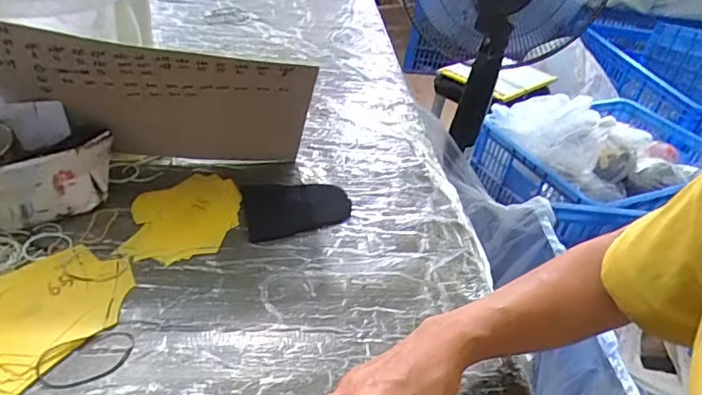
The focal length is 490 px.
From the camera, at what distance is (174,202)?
1.787 ft

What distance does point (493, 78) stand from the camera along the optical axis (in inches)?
37.35

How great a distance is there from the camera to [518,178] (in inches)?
46.75

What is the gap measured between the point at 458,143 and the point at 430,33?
1954 mm

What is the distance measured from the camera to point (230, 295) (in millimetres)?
456

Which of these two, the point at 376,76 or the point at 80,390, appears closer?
the point at 80,390

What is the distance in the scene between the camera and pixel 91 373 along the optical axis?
37.9 centimetres

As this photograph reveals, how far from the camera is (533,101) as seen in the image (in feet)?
3.886

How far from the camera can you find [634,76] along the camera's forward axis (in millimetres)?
2000

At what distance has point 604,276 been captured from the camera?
367 millimetres

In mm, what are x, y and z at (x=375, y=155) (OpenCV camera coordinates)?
(34, -59, 674)

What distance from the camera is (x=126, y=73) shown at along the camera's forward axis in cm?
46.6

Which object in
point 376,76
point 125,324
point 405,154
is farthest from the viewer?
point 376,76

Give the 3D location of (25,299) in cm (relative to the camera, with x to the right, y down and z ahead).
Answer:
(-28.2, 8.8, 42.0)

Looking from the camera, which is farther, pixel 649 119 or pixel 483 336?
pixel 649 119

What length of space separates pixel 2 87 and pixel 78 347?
272 millimetres

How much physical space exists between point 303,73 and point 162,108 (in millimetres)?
167

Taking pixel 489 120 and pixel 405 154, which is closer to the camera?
pixel 405 154

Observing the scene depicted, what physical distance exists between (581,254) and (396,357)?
19.0 centimetres

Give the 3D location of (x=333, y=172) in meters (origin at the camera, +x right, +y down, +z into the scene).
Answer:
(-0.023, -0.033, 0.641)

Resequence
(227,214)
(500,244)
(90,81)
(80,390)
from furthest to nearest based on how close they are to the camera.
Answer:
(500,244)
(227,214)
(90,81)
(80,390)

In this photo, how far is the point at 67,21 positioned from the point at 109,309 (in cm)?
34.9

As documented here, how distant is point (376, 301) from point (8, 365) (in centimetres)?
30.4
